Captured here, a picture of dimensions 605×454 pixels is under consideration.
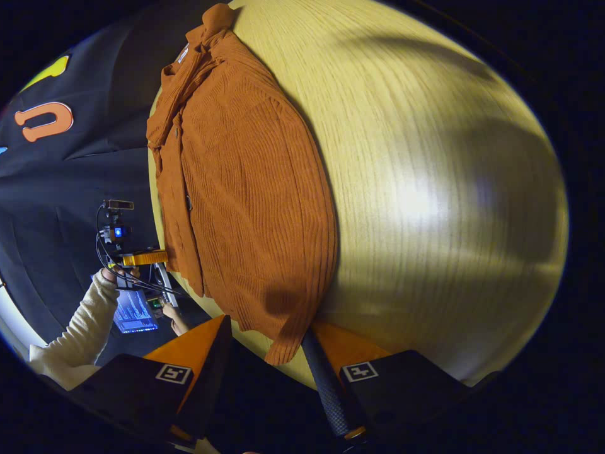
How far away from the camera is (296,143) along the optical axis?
0.355 ft

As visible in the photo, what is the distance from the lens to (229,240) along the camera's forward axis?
0.189 m

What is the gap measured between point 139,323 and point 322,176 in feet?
5.468

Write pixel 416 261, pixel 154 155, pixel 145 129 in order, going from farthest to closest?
pixel 145 129 → pixel 154 155 → pixel 416 261

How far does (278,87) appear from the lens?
10.6 centimetres

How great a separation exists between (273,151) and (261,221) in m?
0.058

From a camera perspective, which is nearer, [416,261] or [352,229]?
[416,261]

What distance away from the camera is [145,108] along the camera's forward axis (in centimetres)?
51.2

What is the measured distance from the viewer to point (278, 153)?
0.394 feet

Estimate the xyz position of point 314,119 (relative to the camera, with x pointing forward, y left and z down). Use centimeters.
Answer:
(10.1, -1.0, -7.0)

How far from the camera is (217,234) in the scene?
0.669 ft

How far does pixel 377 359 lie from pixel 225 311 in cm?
22.3

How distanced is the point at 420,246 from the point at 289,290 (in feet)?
0.306

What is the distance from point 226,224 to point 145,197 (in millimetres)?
1101

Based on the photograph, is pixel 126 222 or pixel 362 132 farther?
pixel 126 222

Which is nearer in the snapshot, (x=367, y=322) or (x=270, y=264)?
(x=367, y=322)

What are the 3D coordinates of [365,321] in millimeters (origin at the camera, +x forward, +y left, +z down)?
(105, -40, 62)

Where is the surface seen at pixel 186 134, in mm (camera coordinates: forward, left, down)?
(224, 156, -152)

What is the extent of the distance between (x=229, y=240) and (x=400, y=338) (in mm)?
175

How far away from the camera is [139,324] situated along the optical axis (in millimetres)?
952

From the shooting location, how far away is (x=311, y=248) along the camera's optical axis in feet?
0.383

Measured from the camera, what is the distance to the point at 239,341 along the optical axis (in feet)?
0.799

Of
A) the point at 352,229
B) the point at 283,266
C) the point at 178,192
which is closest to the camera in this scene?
the point at 352,229
